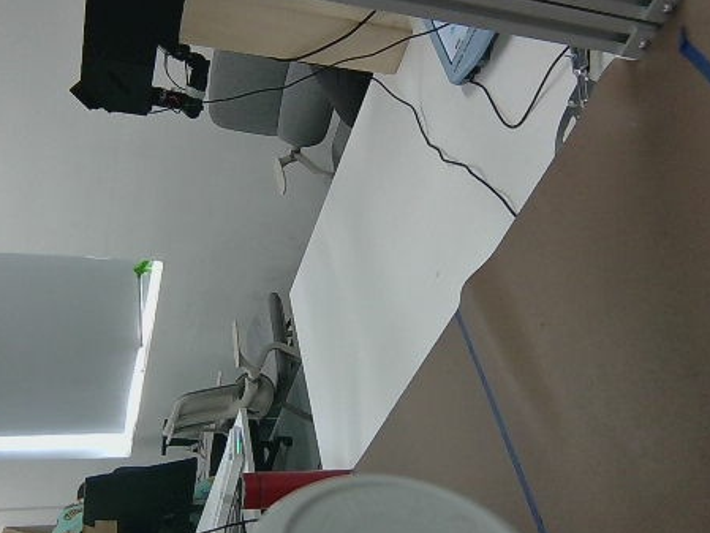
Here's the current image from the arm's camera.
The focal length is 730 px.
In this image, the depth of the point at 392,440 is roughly 103 centimeters.
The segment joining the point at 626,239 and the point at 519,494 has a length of 29 centimeters.
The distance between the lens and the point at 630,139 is 63 centimeters.
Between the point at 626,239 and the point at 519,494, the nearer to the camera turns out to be the point at 626,239.
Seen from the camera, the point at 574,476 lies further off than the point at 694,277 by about 11 centimeters.
